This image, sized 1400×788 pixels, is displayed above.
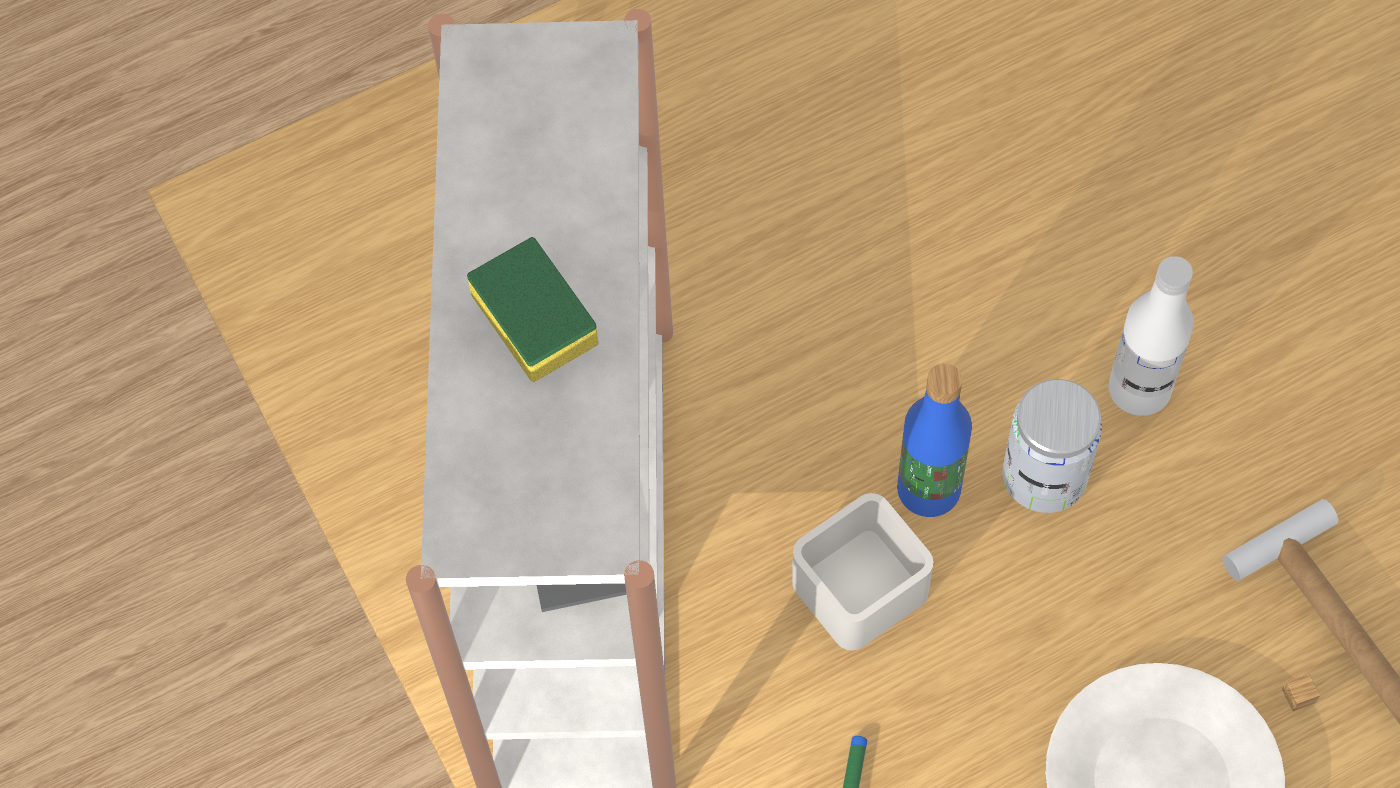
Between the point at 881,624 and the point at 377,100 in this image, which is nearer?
the point at 881,624

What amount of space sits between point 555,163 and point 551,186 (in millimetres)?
20

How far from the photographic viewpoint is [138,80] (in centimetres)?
349.3

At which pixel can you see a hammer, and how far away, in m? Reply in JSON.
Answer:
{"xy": [1318, 591], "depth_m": 2.303}

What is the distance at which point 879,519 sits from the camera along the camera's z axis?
2.326 m

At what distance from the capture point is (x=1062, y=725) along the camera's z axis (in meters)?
2.256

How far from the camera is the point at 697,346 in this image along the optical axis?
2.453 metres

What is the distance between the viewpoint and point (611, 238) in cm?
189.6

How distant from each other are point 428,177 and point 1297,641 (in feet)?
3.131

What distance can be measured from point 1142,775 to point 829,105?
0.750 metres

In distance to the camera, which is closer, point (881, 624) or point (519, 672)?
point (519, 672)

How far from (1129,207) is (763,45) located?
0.409 m

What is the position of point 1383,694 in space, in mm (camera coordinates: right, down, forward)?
(609, 268, 2265)

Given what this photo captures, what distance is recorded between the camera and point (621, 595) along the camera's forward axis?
1956 mm

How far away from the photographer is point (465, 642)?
1.942m

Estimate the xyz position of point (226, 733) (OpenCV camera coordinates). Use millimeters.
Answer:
(-574, 411, 3082)

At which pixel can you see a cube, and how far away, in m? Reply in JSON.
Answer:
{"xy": [1300, 692], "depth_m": 2.264}

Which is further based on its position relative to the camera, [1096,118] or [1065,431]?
[1096,118]

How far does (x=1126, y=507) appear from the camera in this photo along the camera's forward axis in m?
2.370
